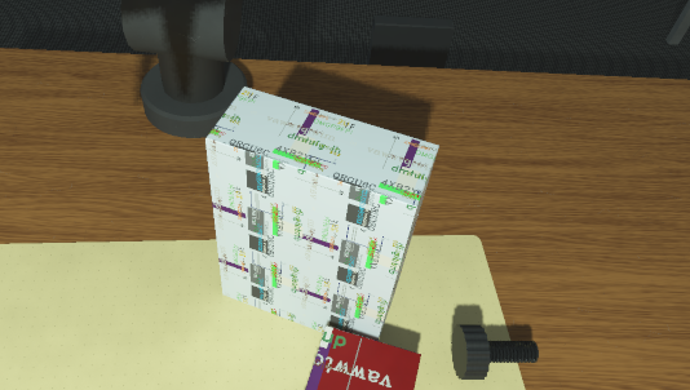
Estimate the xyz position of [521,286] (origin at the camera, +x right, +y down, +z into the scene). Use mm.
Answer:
(179, 93, 626)

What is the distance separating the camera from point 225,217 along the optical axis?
486 mm

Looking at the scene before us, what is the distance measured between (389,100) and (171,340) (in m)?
0.420

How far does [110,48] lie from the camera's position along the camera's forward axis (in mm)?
2242

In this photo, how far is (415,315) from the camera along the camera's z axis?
1.938 feet

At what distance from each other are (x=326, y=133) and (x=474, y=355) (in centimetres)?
23.6

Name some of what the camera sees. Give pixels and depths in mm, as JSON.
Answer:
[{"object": "bolt", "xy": [482, 351], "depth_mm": 523}, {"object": "box", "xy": [313, 211], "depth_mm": 440}]

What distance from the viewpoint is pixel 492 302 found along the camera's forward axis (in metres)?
0.609

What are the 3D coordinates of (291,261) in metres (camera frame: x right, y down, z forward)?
(-0.045, 0.055, 0.499)

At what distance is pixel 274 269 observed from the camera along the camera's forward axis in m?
0.516

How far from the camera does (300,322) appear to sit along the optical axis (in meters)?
0.568

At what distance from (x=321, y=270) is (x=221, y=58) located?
28.9 centimetres

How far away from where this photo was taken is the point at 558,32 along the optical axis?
2572 millimetres

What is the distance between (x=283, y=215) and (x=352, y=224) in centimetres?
5.6

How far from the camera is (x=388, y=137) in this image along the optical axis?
440mm
